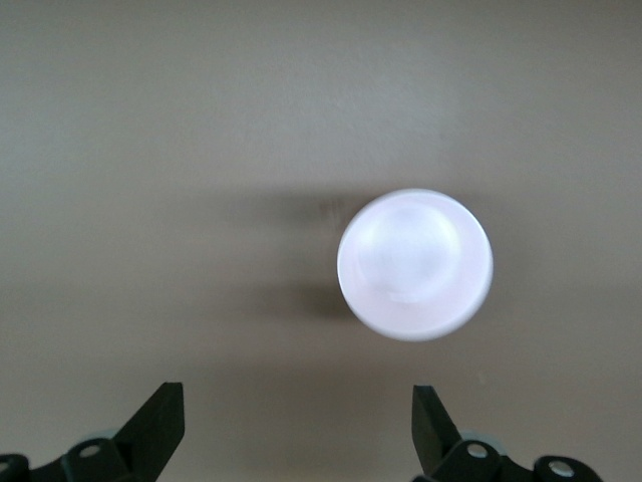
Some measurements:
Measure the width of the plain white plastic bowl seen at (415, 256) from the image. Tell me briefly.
About 13.0 centimeters.
